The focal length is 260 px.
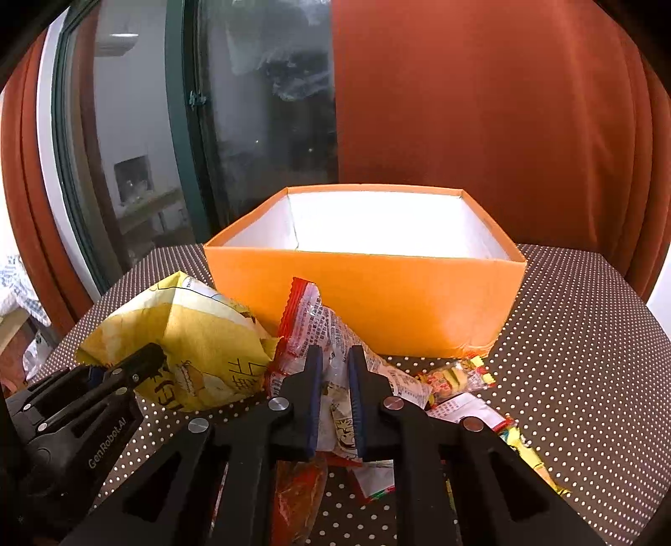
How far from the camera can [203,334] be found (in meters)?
0.144

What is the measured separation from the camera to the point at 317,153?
593mm

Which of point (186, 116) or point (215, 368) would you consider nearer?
point (215, 368)

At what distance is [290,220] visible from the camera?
0.418 m

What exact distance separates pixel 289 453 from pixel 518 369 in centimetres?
26.5

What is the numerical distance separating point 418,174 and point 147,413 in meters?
0.527

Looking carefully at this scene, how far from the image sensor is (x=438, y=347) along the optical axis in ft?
0.759

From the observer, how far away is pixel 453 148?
0.371 meters

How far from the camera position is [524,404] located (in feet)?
0.604

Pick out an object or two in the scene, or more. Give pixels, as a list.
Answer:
- polka-dot desk (587, 336)
- red-and-clear packet (312, 331)

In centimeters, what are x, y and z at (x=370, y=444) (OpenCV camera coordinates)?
(1.0, 4.5, 6.4)

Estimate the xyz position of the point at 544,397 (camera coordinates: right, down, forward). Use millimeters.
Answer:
(215, 112, 183)

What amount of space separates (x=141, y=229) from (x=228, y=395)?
1085mm

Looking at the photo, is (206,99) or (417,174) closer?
(417,174)

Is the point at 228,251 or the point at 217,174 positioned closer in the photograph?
the point at 228,251

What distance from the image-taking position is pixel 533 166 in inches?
13.81

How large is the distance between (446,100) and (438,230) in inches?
9.07

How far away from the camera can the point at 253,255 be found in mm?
212
